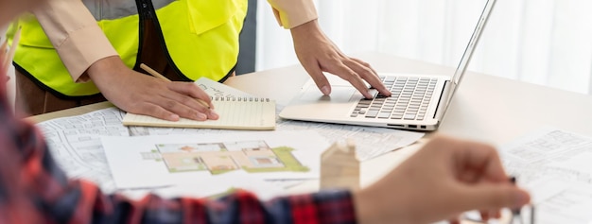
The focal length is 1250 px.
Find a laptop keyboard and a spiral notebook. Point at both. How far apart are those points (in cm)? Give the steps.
Laptop keyboard: pixel (399, 100), depth ≈ 180.0 cm
Spiral notebook: pixel (226, 111), depth ≈ 175.5 cm
Offset in the image plane ≈ 24.7 cm
Depth offset = 180.0 - 175.5 = 4.5 cm
Total distance = √(offset in the image plane² + depth offset²) = √(24.7² + 4.5²) = 25.1 cm
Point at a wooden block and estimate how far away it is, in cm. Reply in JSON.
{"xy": [339, 166], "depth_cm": 140.7}
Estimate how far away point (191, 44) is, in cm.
194.1
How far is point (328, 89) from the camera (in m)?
1.85
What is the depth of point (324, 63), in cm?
191.3
